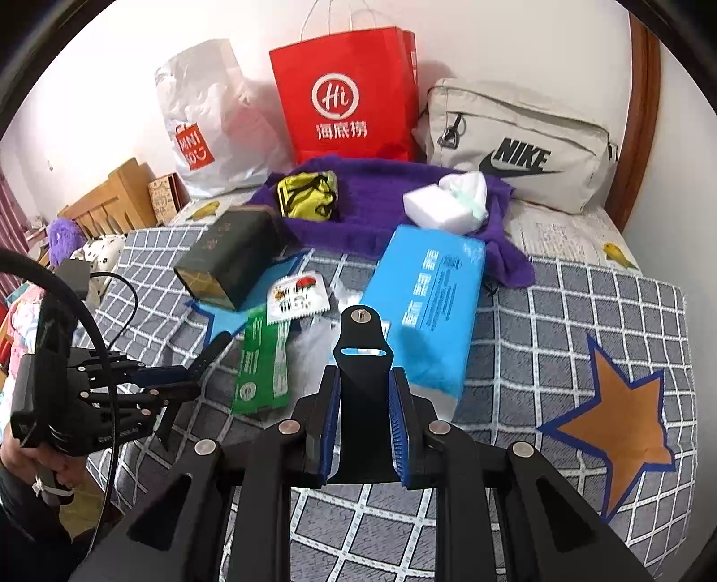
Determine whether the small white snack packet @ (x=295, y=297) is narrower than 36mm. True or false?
False.
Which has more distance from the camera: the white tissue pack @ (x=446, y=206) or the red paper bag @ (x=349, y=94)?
The red paper bag.
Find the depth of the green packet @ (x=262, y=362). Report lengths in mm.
230mm.
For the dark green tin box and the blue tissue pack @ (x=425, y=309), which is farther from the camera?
The dark green tin box.
